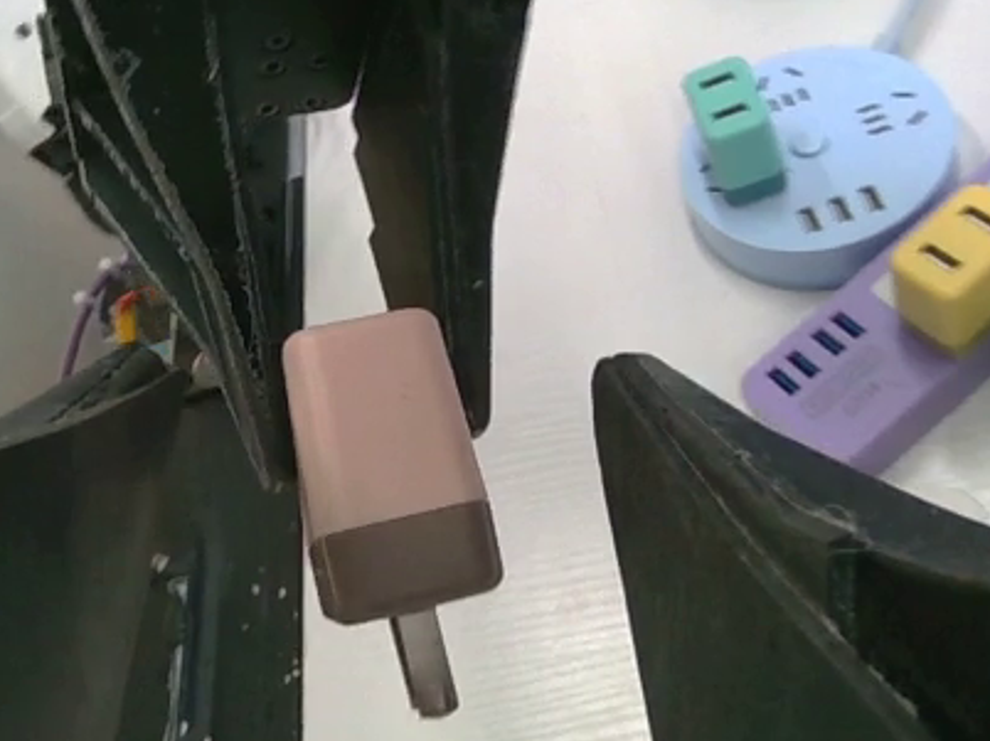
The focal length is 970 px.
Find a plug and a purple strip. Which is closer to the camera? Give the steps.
Plug: pixel (382, 424), depth ≈ 14.5 cm
Purple strip: pixel (850, 363), depth ≈ 34.1 cm
Comparison: 14.5 < 34.1
Closer: plug
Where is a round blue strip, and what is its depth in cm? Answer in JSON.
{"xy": [850, 190], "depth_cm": 38.0}
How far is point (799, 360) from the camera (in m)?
0.354
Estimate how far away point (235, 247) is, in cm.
15.2
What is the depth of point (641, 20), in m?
0.525
